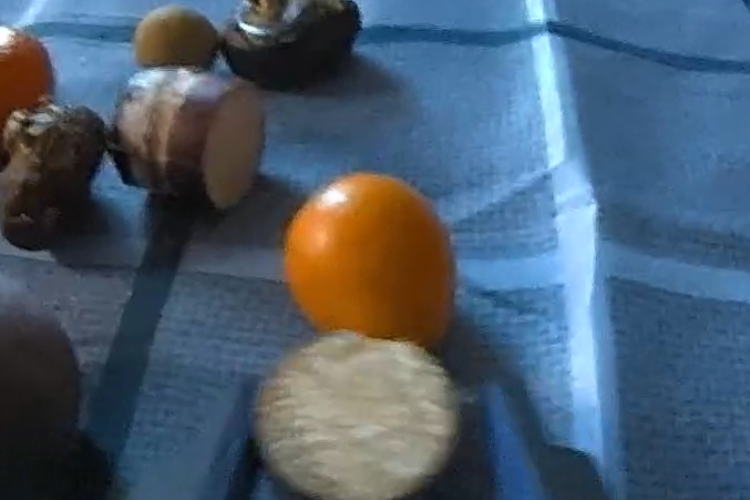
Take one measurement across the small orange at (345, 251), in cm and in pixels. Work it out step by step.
Physical size ≈ 3.6 cm
Edge pixels: (284, 241), (455, 270)
Size in pixels = √((455 - 284)² + (270 - 241)²) = 173 px
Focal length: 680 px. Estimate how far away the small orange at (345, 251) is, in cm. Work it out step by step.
Distance = focal length × physical size / size in pixels = 680 × 3.6 / 173 = 14.2 cm
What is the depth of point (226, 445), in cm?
9.5
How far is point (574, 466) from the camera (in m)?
0.090
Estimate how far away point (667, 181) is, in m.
0.178
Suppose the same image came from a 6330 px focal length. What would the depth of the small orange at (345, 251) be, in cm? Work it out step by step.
Distance = focal length × physical size / size in pixels = 6330 × 3.6 / 173 = 131.7 cm
